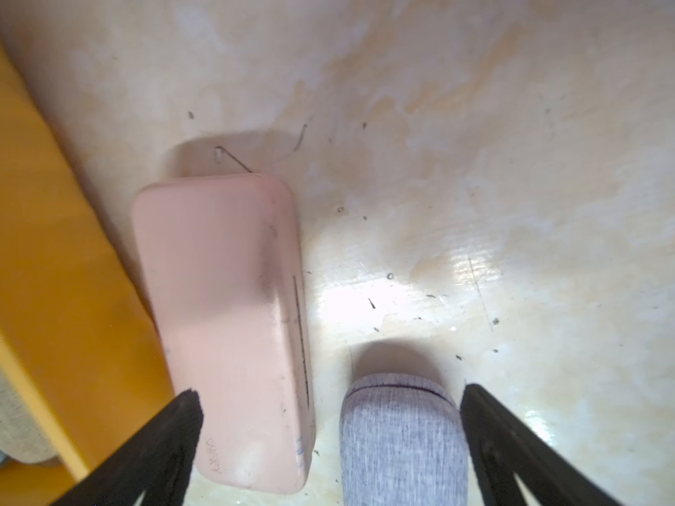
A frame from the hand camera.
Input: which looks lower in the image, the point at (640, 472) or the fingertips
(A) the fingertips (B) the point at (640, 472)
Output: (B)
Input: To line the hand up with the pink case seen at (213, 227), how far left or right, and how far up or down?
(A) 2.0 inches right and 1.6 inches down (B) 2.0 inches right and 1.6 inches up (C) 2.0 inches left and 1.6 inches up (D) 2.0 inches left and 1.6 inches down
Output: (C)
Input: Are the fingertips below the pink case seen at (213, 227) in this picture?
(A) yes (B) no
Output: (A)
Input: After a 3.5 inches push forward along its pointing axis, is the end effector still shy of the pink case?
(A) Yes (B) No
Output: (B)
